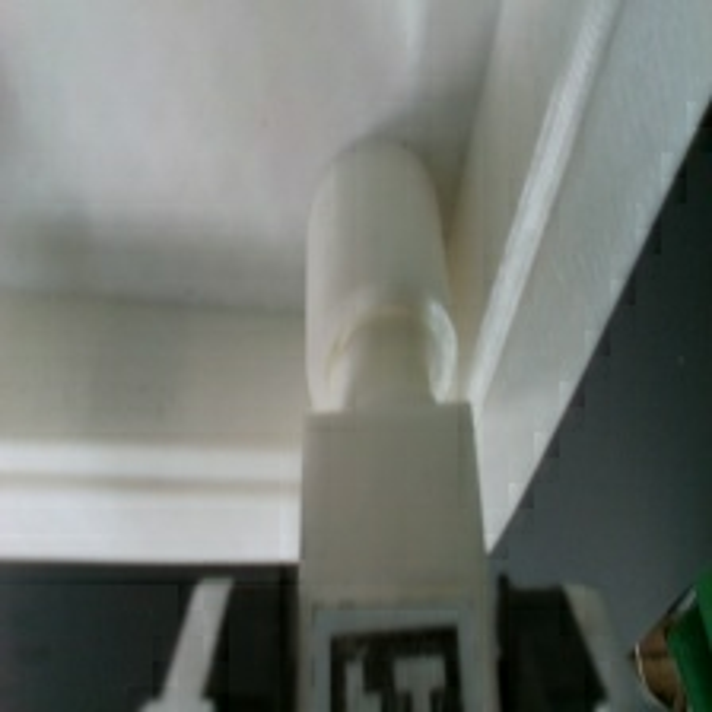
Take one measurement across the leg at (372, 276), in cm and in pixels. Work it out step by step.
True size ≈ 2.9 cm
Edge pixels: (309, 280), (442, 272)
Apparent size = √((442 - 309)² + (280 - 272)²) = 133 px
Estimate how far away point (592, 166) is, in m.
0.090
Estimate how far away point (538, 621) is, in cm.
7.8
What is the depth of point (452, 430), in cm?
7.8
